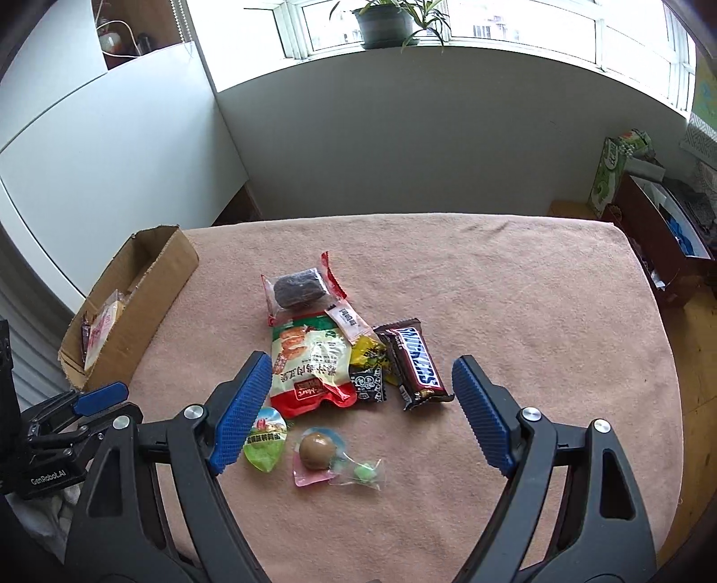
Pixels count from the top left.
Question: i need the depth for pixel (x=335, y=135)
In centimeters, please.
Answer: Roughly 67.5 cm.

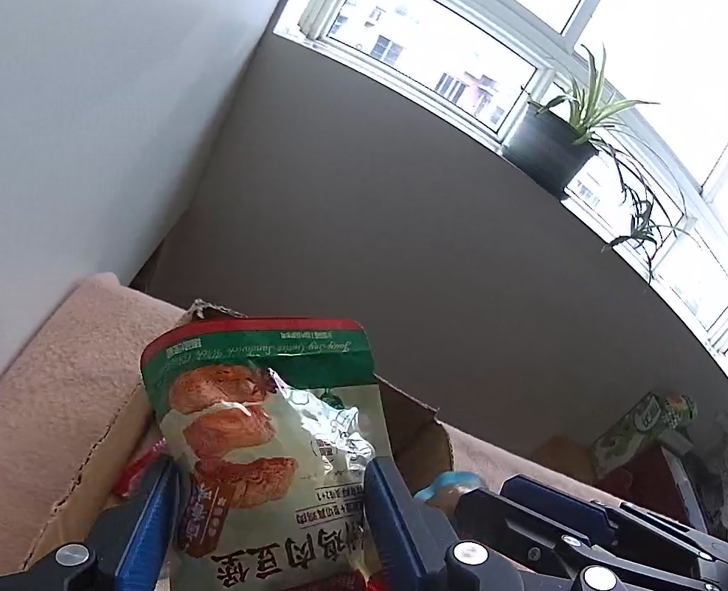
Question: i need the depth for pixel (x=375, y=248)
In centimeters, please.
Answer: Roughly 77.0 cm.

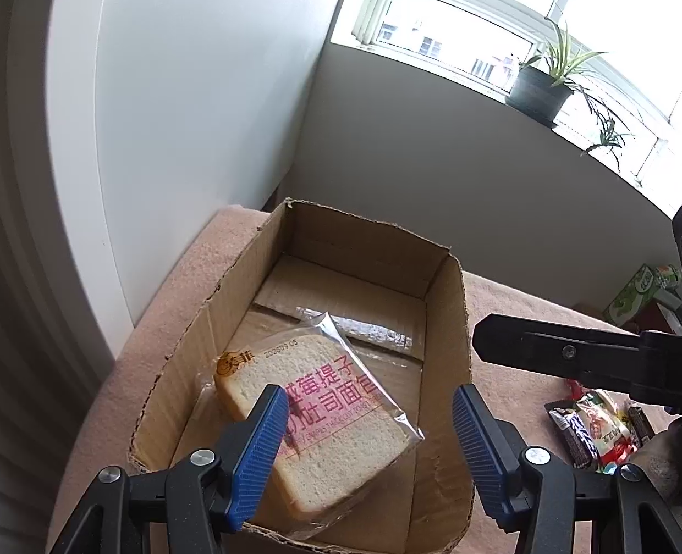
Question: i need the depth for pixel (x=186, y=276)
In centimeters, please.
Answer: Roughly 29.5 cm.

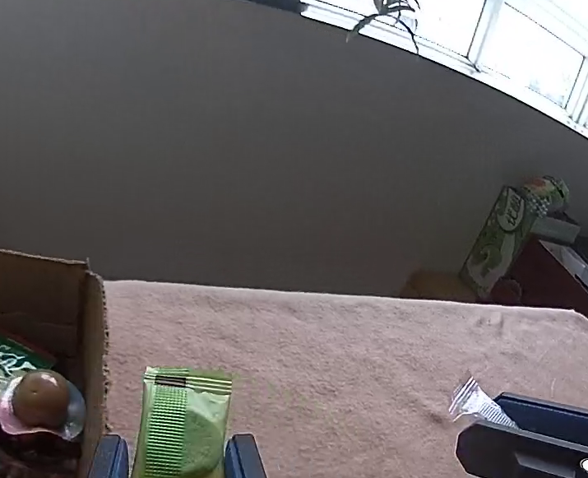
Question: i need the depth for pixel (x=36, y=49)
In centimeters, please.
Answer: Roughly 60.1 cm.

